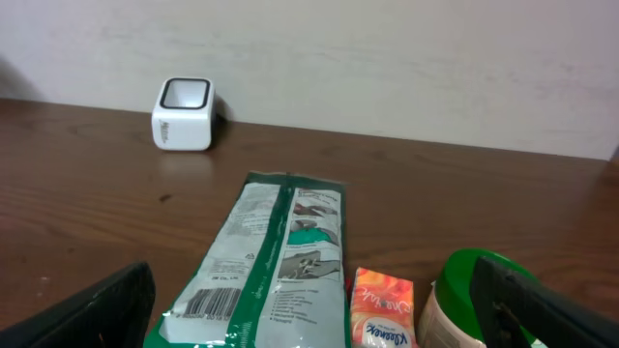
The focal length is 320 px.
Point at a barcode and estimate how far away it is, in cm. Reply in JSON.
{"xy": [211, 304], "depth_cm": 23.1}
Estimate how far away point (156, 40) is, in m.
0.56
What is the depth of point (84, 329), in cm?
6.7
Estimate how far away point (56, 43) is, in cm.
58.1
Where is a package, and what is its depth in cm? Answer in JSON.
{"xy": [261, 300], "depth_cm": 23.5}
